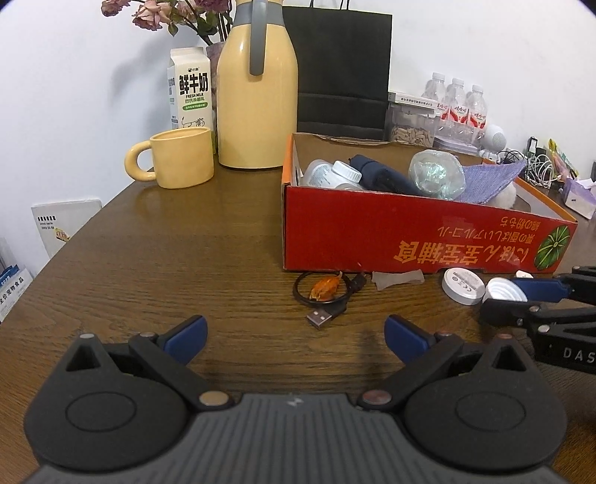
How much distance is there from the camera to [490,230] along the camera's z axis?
19.3 centimetres

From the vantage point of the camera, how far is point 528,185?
277 millimetres

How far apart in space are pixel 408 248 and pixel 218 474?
201mm

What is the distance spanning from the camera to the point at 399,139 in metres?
0.537

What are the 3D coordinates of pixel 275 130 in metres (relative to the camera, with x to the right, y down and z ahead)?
(-0.033, -0.190, 0.419)

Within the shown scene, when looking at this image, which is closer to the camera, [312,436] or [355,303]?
[312,436]

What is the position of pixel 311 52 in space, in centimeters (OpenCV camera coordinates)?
(3.1, -39.8, 46.3)

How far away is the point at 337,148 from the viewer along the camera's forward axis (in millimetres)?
381

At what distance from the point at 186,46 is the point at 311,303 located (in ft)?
2.283

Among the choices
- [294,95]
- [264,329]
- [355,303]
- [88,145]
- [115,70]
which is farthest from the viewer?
[88,145]

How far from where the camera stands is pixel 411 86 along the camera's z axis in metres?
0.578

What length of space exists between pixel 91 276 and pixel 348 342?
0.231 meters

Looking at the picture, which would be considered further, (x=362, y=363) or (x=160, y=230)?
(x=160, y=230)

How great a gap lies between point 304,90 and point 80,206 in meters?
0.813

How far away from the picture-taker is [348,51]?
453 millimetres

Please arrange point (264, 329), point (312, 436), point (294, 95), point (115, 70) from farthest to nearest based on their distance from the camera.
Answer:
point (115, 70) > point (294, 95) > point (264, 329) > point (312, 436)

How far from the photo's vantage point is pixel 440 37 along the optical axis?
49.0cm

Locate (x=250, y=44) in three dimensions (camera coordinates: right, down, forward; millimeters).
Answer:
(-63, -284, 306)

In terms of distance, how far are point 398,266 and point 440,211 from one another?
57mm

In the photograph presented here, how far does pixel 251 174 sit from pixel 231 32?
0.252 metres

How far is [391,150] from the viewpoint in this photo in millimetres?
380

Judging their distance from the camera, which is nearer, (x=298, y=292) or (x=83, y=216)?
(x=298, y=292)

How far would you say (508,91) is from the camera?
0.542 metres
